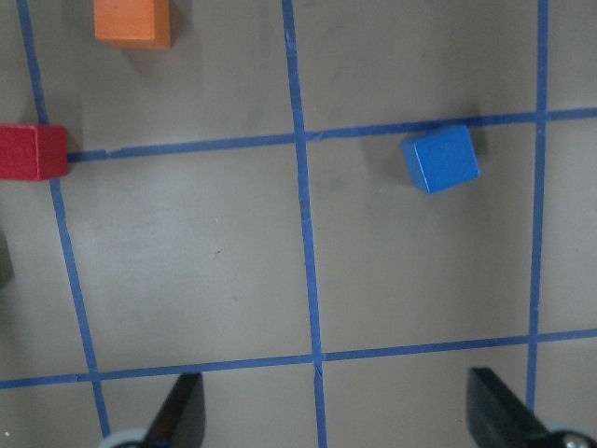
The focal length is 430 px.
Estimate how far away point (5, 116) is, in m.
0.418
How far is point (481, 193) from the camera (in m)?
0.443
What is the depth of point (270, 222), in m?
0.445
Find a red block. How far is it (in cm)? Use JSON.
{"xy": [32, 149], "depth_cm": 37.6}
